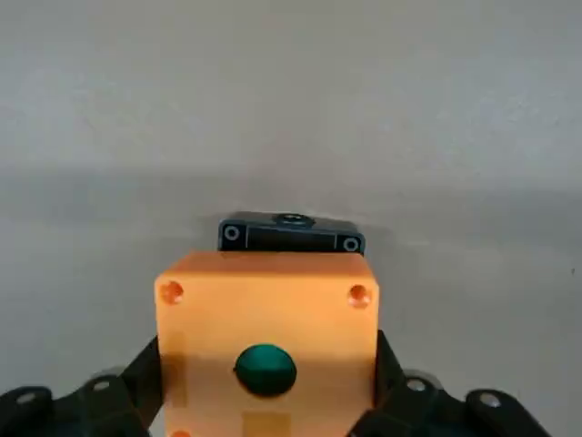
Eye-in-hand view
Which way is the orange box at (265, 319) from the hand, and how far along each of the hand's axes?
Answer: left by 0.0 cm / up by 2.3 cm / back by 3.5 cm
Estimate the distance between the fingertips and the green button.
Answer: approximately 3.5 cm
